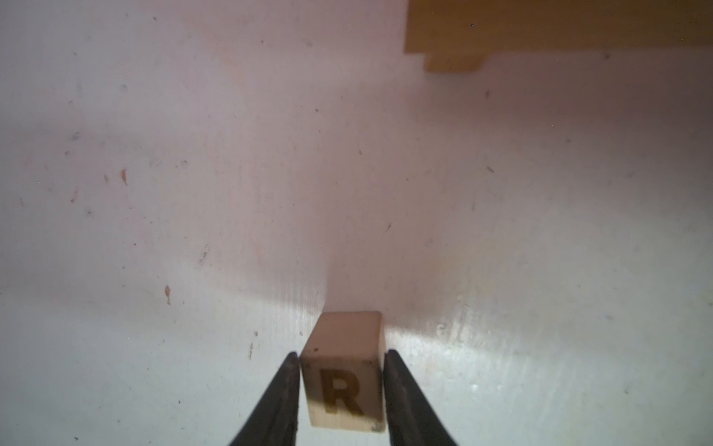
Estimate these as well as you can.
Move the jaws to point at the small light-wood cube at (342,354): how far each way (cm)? left: 0.2 cm, up: 1.4 cm
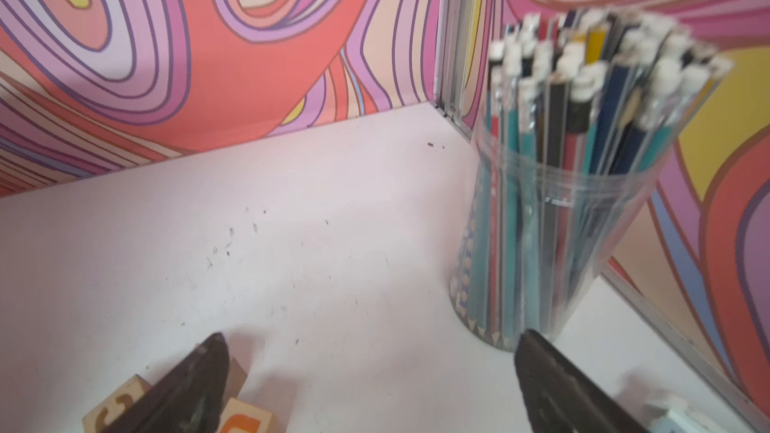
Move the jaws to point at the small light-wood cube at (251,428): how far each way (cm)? left: 7.1 cm, down: 10.8 cm
